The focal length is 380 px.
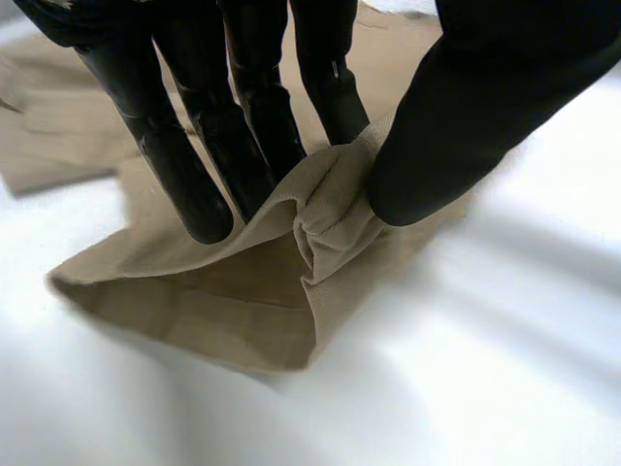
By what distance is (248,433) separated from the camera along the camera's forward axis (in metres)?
0.231

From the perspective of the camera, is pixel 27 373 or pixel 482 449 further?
pixel 27 373

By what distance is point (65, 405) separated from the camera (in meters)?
0.247

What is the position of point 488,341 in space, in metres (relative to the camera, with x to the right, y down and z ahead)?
(0.117, 0.069, 0.249)

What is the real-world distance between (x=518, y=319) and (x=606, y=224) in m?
0.114

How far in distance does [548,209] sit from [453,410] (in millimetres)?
179

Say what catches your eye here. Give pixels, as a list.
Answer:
- tan cloth (291, 321)

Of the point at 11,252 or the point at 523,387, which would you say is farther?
the point at 11,252

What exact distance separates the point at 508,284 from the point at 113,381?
0.923 feet

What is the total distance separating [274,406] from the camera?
0.238m

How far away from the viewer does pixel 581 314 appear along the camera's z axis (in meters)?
0.255

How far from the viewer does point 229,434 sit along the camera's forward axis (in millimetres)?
232

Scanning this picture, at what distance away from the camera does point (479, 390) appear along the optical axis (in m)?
0.234

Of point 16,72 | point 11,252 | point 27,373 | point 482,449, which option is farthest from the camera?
point 16,72

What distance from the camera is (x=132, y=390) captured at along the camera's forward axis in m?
0.250

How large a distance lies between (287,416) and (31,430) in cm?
16.3

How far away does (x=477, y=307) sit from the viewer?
26.3 centimetres

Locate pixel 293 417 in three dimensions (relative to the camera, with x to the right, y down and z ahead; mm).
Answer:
(-11, 112, 234)
